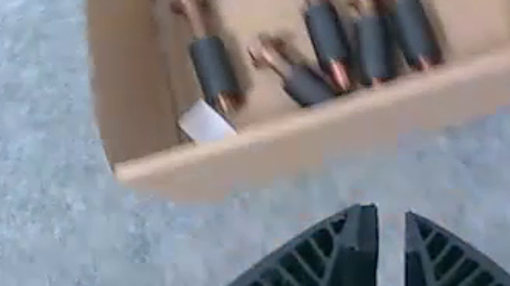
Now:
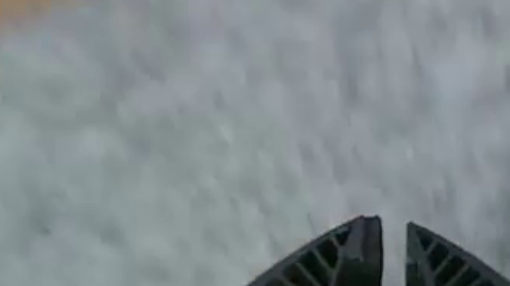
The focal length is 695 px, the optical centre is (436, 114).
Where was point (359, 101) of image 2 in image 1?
out of view
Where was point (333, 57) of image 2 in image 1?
hidden
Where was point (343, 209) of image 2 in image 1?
out of view
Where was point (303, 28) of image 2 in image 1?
hidden
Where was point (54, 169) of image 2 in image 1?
out of view
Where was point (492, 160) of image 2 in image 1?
out of view
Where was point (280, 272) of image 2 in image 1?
on the gripper
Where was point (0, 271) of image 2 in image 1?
out of view
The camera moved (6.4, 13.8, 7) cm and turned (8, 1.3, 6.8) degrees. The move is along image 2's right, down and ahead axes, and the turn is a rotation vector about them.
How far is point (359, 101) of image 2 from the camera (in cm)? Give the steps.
In image 1: out of view, so can't triangulate
Estimated depth ≈ 23.0 cm
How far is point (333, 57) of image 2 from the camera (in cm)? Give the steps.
In image 1: hidden, so can't triangulate
Estimated depth ≈ 23.9 cm
